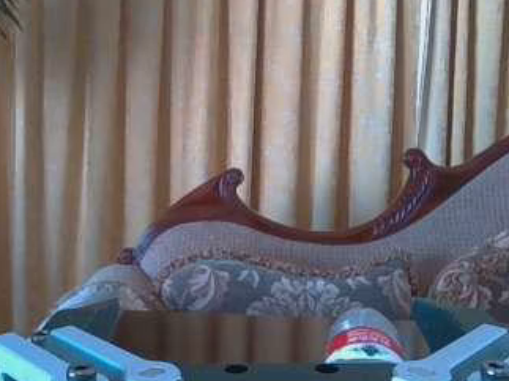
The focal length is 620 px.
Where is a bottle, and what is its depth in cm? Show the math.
Location: (364, 336)
Endpoints: (330, 335), (399, 335)
Apparent size = 399 - 330 = 69 px
True size ≈ 6.1 cm
Distance = focal length × true size / apparent size = 620 × 6.1 / 69 = 54.8 cm
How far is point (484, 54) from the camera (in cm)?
242.8
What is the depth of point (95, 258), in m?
2.50
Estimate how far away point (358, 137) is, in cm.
242.0
